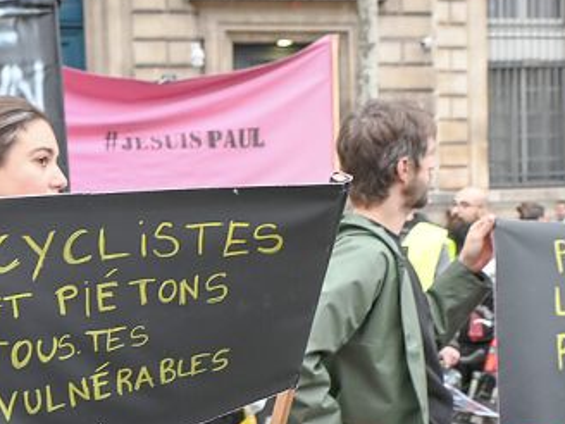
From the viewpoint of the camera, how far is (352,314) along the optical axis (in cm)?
304

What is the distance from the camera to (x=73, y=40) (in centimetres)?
1748

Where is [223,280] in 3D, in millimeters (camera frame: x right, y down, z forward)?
(-128, 145, 2387)

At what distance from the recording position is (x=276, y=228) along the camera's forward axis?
8.10 ft

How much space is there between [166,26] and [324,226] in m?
14.9

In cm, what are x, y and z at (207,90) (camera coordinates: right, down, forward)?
(-49, -78, 730)

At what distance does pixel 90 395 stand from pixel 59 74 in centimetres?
221

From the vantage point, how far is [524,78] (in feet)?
65.6

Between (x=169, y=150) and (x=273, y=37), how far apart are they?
424 inches

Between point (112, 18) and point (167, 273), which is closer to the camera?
point (167, 273)

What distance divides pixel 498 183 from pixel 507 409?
649 inches

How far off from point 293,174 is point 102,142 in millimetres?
1256

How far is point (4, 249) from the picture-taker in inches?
77.7

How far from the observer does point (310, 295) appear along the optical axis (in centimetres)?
258

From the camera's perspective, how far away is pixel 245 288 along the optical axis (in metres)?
2.44

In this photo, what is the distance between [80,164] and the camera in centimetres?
727

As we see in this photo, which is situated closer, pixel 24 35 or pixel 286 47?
pixel 24 35

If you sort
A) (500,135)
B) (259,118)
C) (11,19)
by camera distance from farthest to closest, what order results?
(500,135) → (259,118) → (11,19)

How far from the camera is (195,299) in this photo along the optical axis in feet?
7.70

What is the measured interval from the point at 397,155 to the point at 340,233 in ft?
0.90

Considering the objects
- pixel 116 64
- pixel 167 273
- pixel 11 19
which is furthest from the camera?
pixel 116 64

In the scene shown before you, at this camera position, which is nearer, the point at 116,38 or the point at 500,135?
the point at 116,38

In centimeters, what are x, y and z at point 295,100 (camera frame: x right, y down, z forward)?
(7, -71, 735)
